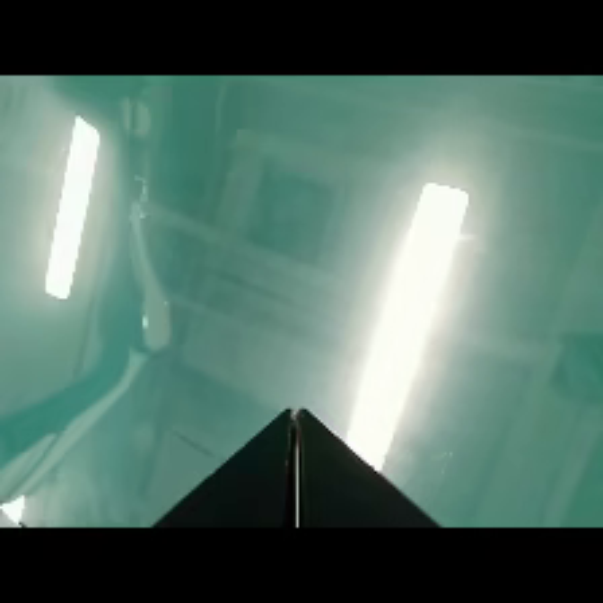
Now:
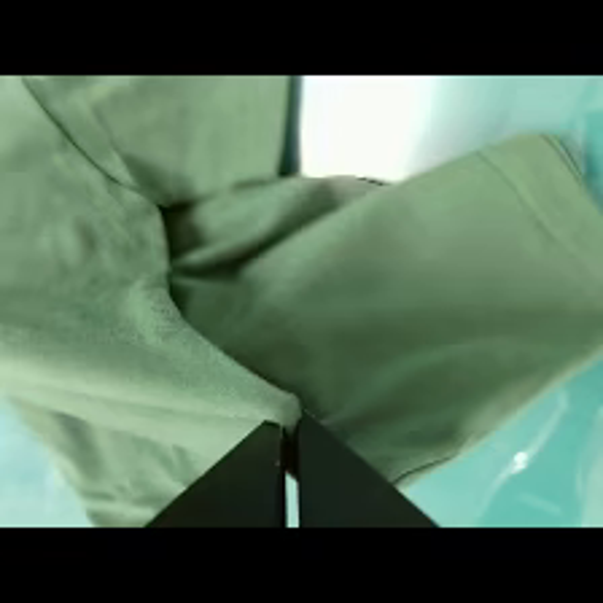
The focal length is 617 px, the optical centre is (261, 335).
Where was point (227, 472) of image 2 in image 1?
on the gripper
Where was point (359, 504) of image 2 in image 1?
on the gripper
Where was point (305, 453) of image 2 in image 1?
on the gripper
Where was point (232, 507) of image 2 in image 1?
on the gripper
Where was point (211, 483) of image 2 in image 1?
on the gripper
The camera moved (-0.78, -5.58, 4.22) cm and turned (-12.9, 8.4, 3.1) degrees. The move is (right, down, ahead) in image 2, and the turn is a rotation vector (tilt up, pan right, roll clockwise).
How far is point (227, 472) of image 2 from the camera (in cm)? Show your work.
Same point in image 1: it moves with the camera, so can't triangulate
Estimated depth ≈ 12.5 cm
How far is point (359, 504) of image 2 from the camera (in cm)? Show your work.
Same point in image 1: it moves with the camera, so can't triangulate
Estimated depth ≈ 11.0 cm
